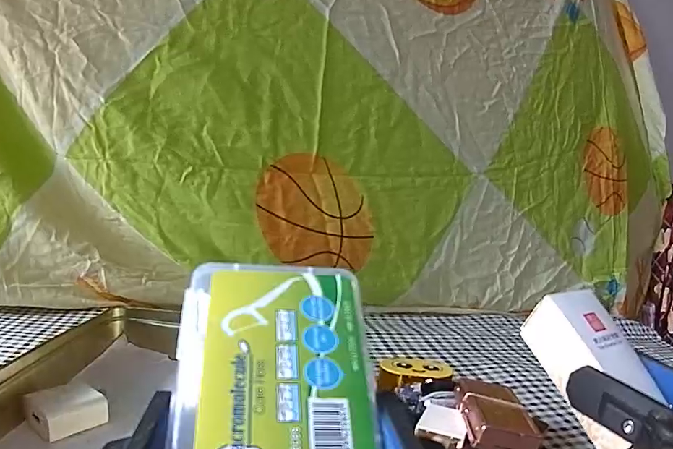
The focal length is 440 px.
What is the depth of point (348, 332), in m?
0.120
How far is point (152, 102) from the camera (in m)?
0.470
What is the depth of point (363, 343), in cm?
11.9
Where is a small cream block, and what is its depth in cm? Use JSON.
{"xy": [59, 413], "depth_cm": 24.1}
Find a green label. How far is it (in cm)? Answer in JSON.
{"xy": [284, 426], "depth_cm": 10.0}
